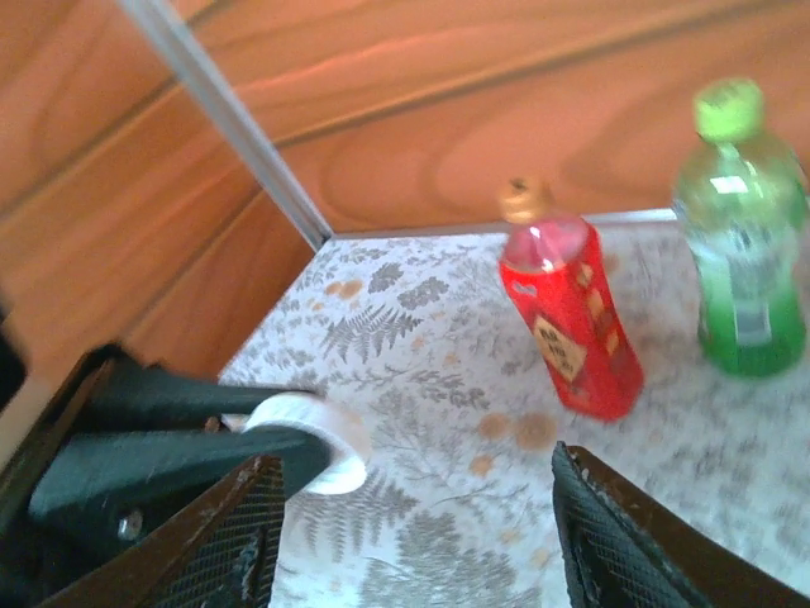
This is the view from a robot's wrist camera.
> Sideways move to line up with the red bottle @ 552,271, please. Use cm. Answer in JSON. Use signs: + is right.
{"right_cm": 8.6}
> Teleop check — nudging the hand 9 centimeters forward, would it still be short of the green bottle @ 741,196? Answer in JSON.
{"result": true}
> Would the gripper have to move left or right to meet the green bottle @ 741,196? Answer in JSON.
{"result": "right"}
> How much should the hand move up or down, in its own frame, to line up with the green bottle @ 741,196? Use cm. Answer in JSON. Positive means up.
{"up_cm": 0.4}
